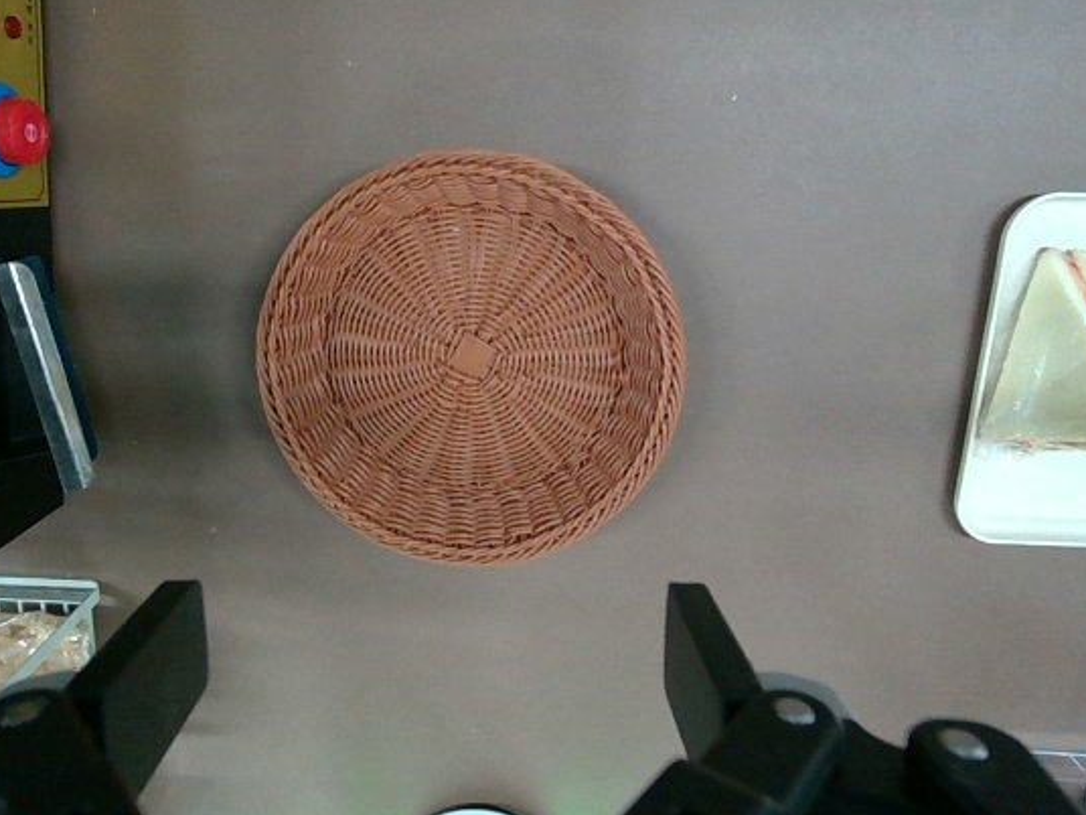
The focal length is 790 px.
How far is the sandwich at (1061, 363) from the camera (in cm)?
55.3
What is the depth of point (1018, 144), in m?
0.538
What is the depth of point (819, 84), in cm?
53.4
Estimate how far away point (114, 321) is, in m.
0.593
